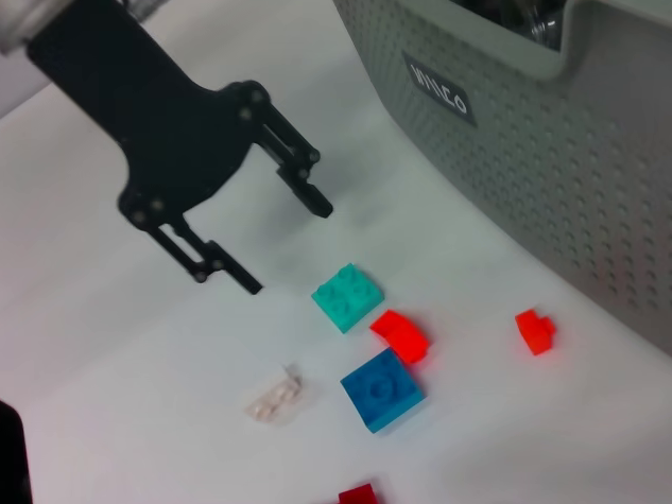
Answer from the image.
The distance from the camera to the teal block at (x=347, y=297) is 369 mm.
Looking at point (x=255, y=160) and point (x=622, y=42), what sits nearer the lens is point (x=622, y=42).
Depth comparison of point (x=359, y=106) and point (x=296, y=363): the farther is point (x=359, y=106).
